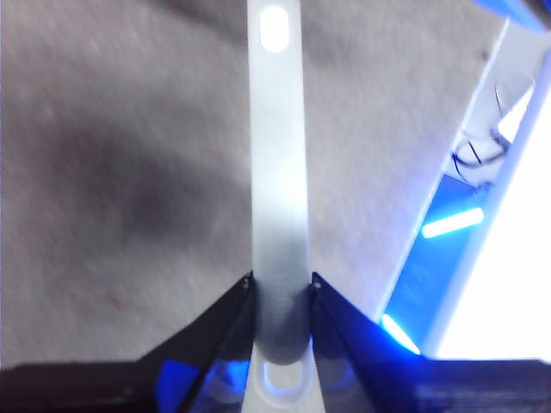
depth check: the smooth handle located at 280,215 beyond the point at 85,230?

No

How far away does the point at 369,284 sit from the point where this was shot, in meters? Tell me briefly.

The range from the camera to the point at 369,284 is 0.237 meters.

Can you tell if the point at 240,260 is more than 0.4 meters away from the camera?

No

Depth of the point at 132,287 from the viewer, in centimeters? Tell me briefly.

The depth of the point at 132,287 is 23.5 centimeters.

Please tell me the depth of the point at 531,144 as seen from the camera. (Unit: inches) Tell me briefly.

The point at 531,144 is at a depth of 9.8 inches.

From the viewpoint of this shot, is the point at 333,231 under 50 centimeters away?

Yes

